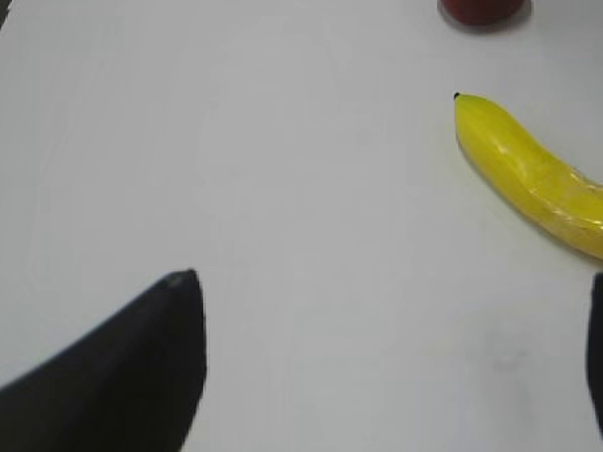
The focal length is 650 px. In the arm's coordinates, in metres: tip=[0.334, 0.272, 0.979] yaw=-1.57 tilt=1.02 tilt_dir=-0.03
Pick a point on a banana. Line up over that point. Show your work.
Banana: at (579, 198)
Spot straight below the gripper: below the picture
Offset right in the picture ~ 0.117 m
Offset up in the picture ~ 0.154 m
Picture right, in the arm's axes = (cos(yaw), sin(yaw)) = (cos(-1.57), sin(-1.57)) = (0.001, -1.000)
Picture up, in the arm's axes = (-sin(yaw), cos(yaw)) = (1.000, 0.001)
Move = offset right * picture right + offset up * picture up = 0.117 * (0.001, -1.000) + 0.154 * (1.000, 0.001) = (0.154, -0.117) m
Target = tip + move = (0.334, 0.272) + (0.154, -0.117) = (0.488, 0.155) m
Length of the move = sqrt(0.154**2 + (-0.117)**2) = 0.193 m
Lined up already (within 0.02 m)? 0.193 >= 0.02, so no
